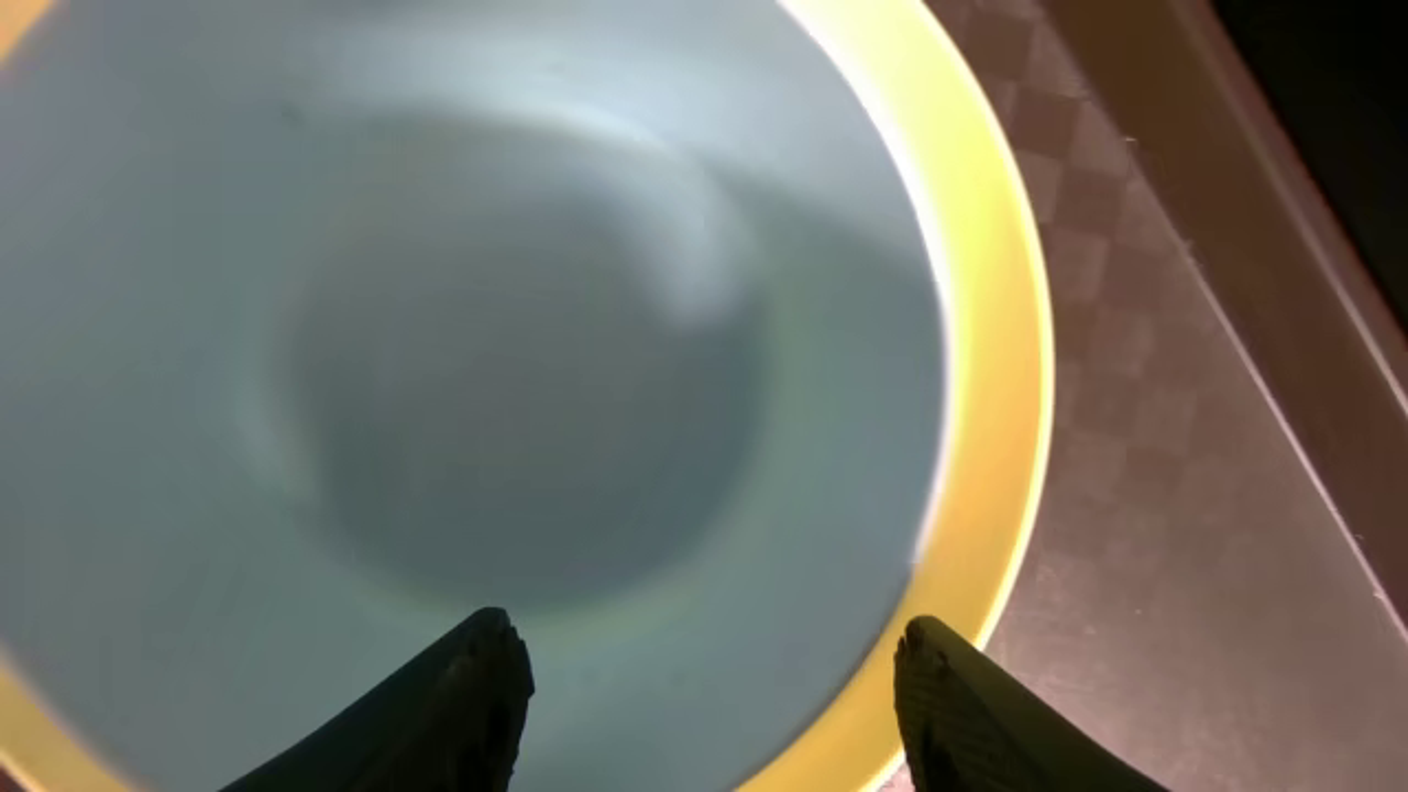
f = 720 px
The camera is 13 cm above the table.
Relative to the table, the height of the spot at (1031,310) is 2 cm.
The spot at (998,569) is 2 cm above the table.
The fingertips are 4 cm off the table.
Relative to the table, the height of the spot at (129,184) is 0 cm.
